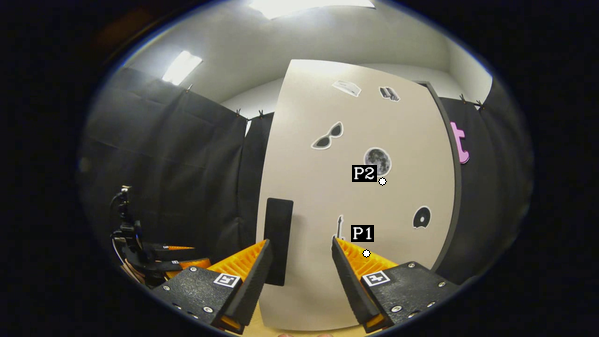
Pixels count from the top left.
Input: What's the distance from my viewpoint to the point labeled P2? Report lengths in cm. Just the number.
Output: 22.0
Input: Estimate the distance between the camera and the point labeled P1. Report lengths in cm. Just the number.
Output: 9.8
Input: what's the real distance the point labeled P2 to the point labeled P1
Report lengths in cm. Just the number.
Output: 15.8
